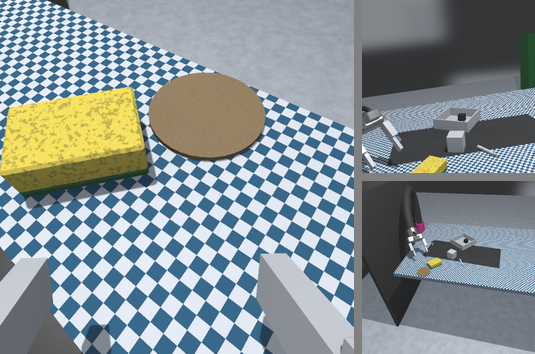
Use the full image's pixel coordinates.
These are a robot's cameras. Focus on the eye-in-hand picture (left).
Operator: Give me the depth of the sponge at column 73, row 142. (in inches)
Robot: I'd estimate 6.3 inches.
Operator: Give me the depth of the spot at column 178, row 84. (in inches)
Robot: I'd estimate 8.9 inches.
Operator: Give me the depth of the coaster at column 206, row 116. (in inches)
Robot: I'd estimate 8.2 inches.
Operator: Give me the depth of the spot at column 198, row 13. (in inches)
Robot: I'd estimate 66.2 inches.
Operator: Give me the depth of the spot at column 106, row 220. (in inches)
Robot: I'd estimate 6.6 inches.
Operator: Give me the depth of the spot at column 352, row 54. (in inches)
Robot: I'd estimate 57.3 inches.
